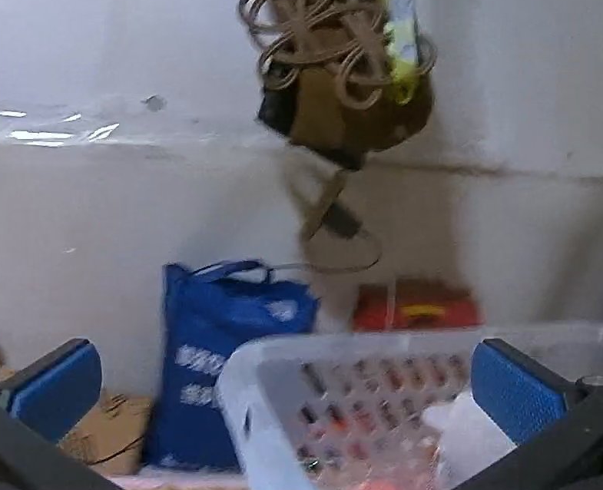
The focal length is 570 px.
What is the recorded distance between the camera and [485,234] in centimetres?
118.9

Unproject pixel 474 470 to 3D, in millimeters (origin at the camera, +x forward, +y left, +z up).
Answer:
(302, -100, -130)

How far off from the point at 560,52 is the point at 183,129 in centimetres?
85.8

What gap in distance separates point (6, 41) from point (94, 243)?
0.410 metres

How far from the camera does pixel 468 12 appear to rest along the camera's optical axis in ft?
3.614

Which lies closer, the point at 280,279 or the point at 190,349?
the point at 190,349

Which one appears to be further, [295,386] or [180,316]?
[180,316]

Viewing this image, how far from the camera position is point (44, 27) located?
90.5cm

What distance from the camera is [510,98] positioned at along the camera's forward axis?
1154 millimetres

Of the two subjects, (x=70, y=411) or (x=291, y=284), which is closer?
(x=70, y=411)

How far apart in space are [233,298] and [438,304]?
458mm

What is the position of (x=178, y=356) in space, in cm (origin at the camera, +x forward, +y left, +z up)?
(94.1, 20.6, -19.0)

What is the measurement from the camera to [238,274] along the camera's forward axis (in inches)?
41.00

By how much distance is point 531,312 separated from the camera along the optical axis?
49.24 inches

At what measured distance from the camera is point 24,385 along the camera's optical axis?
0.102 meters

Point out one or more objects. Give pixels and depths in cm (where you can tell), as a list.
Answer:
- blue bag [209, 345]: 93.1 cm
- clear perforated plastic basket [278, 407]

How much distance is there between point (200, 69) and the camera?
99.0cm

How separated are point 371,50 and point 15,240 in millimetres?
699
